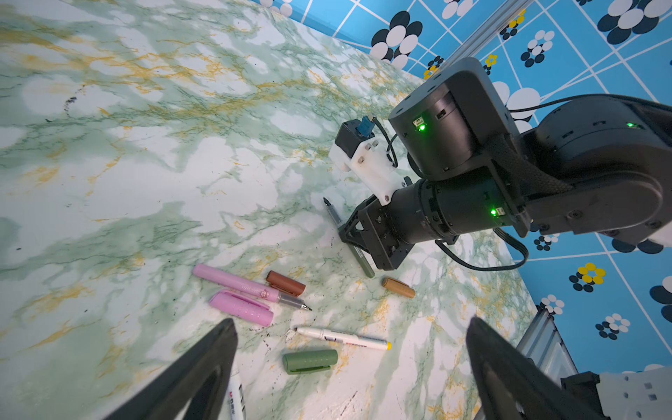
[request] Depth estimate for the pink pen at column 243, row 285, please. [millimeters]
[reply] 225 mm
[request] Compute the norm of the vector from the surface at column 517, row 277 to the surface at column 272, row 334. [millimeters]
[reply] 631 mm
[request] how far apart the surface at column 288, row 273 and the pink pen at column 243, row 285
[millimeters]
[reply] 51 mm
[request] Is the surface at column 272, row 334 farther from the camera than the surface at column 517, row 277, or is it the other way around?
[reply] The surface at column 517, row 277
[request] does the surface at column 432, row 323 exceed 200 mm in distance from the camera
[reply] Yep
